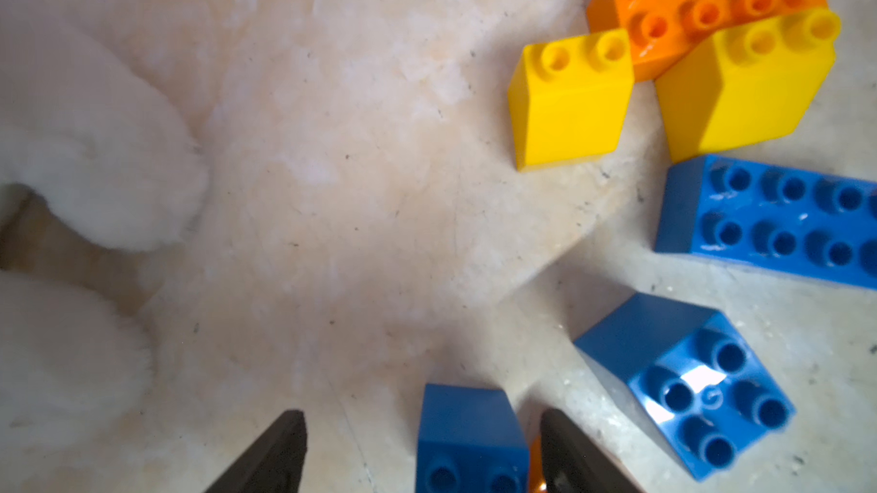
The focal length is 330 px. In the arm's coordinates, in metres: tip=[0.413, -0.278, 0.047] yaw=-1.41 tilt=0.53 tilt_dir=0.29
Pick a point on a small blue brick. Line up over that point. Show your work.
Small blue brick: at (469, 457)
Where the gripper would land: (419, 426)
Error right in the image ~ 0.014 m
Error up in the image ~ -0.002 m
Image right, in the arm's axes = (cos(yaw), sin(yaw)) = (cos(-1.41), sin(-1.41)) = (0.160, -0.987)
Image up, in the arm's axes = (-sin(yaw), cos(yaw)) = (0.987, 0.160)
Move = error right * image right + error up * image up = 0.014 * (0.160, -0.987) + (-0.002) * (0.987, 0.160) = (0.000, -0.014) m
New position = tip + move = (0.413, -0.278) + (0.000, -0.014) = (0.413, -0.292) m
Distance to move = sqrt(0.000**2 + (-0.014)**2) = 0.014 m
Lined up before the move (within 0.02 m)? 0.014 < 0.02, so yes
